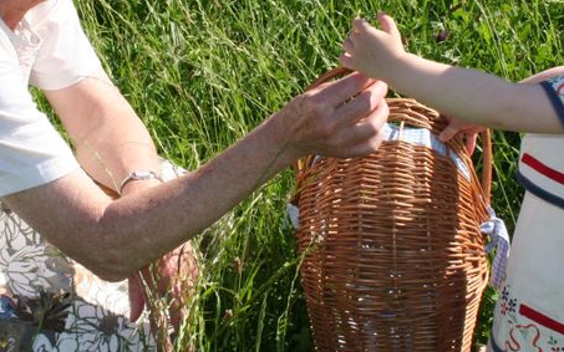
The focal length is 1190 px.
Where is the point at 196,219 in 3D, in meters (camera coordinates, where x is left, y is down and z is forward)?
(0.16, 0.08, 2.16)

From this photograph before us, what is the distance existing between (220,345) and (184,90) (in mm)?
771

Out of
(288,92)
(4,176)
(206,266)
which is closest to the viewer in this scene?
(4,176)

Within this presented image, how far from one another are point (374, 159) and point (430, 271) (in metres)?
0.24

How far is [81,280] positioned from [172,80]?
33.5 inches

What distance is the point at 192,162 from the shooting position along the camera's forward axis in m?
3.05

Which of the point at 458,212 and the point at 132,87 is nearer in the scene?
the point at 458,212

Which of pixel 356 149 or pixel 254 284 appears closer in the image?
pixel 356 149

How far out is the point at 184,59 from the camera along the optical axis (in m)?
3.16

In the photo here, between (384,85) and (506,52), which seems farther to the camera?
(506,52)

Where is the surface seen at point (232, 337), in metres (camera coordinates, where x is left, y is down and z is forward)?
(0.11, 0.35, 2.59)

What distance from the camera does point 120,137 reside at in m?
2.75

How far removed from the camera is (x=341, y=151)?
2.15m

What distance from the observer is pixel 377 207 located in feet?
7.49

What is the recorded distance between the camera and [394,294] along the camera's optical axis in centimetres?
230

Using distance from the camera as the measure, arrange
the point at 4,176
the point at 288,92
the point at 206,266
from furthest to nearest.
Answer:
the point at 288,92 → the point at 206,266 → the point at 4,176

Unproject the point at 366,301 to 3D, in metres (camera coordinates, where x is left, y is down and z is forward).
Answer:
(-0.16, 0.24, 2.32)

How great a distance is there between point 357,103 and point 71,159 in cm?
53

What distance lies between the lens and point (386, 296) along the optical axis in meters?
2.31

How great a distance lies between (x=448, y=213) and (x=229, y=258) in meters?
0.56

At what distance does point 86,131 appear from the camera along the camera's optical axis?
2.80 m

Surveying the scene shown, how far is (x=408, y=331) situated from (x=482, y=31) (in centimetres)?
106

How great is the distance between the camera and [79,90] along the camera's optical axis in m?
2.79
